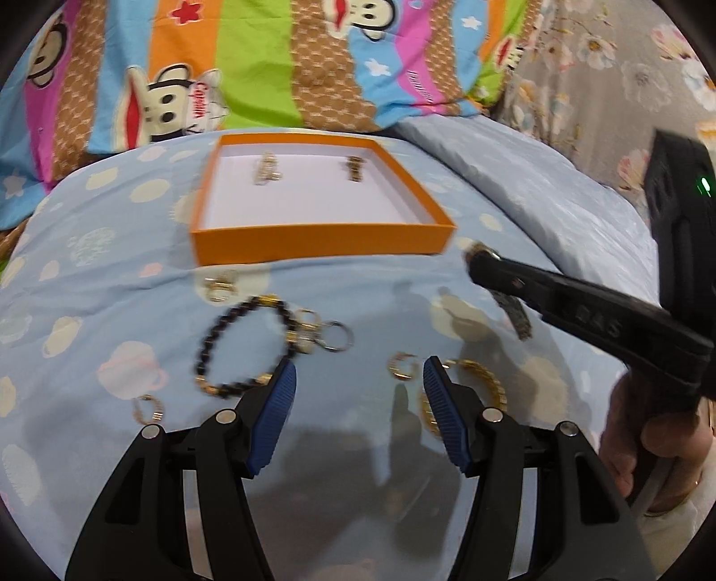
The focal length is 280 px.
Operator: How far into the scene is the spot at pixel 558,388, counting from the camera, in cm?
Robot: 17.4 cm
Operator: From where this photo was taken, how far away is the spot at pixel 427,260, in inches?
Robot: 9.2 in
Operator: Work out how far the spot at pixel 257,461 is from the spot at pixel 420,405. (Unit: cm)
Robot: 10.6 cm
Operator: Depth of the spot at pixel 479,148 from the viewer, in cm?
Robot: 45.8 cm
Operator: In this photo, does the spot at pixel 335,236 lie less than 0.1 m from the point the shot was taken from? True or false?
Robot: False
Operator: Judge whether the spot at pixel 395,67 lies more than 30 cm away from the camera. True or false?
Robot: True
